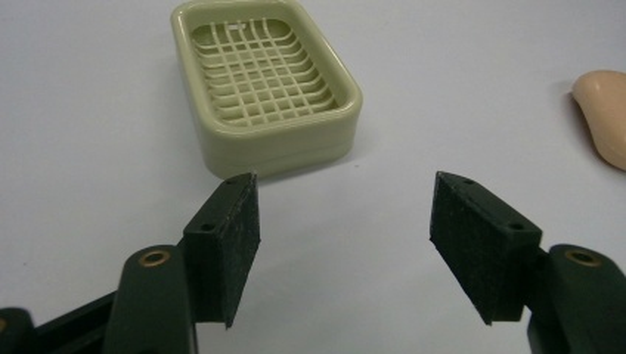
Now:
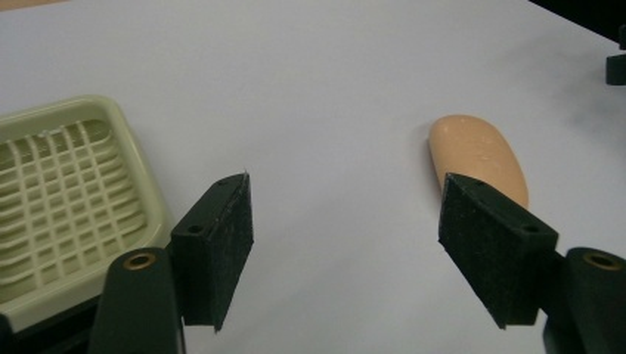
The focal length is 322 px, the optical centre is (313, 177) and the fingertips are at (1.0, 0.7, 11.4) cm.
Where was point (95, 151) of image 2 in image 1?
[277, 45]
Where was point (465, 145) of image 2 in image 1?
[622, 101]
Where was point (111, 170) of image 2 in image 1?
[295, 61]
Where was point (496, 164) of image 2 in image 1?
out of view
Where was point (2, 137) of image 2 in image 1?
[207, 19]
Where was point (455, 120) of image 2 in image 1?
[605, 76]
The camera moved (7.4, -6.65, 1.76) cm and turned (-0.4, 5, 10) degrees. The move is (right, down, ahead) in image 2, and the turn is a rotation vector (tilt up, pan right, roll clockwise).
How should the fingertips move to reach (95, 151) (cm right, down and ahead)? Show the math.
Match in image 1: (277, 45)
Lens distortion: small
Without the rotation = (277, 45) rotated by (0.4, -5, -10) degrees = (225, 51)
Disparity in x = 225 - 95 = 130 px
Pixels from centre = 225 - 313 = -88 px
Depth = (focal length · move right - pixels from centre · move ahead) / disparity = (322 · 7.4 - (-88) · 1.76) / 130 = (2382.8 - (-154.88)) / 130 = 2537.68 / 130 = 19.5 cm
Right of the camera ≈ -13.4 cm
Down from the camera ≈ -1.6 cm
Offset = (right, down, depth) - fingertips = (-13.4, -1.6, 19.5) - (1.0, 0.7, 11.4) = (-14.4, -2.3, 8.1) cm
Would the fingertips close on that exact spot? no
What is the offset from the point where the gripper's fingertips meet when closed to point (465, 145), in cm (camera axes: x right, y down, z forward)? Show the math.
Match in image 1: (622, 101)
Lens distortion: small
Without the rotation = (622, 101) rotated by (0.4, -5, -10) degrees = (557, 58)
Disparity in x = 557 - 465 = 92 px
Pixels from centre = 557 - 313 = 244 px
Depth = (focal length · move right - pixels from centre · move ahead) / disparity = (322 · 7.4 - 244 · 1.76) / 92 = (2382.8 - 429.44) / 92 = 1953.36 / 92 = 21.2 cm
Right of the camera = (x - centre x) · depth / focal length = (465 - 313) · 21.2 / 322 = 10.0 cm
Down from the camera = (y - centre y) · depth / focal length = (145 - 177) · 21.2 / 322 = -2.1 cm
Offset = (right, down, depth) - fingertips = (10.0, -2.1, 21.2) - (1.0, 0.7, 11.4) = (9.0, -2.8, 9.8) cm
Would the fingertips close on that exact spot? no
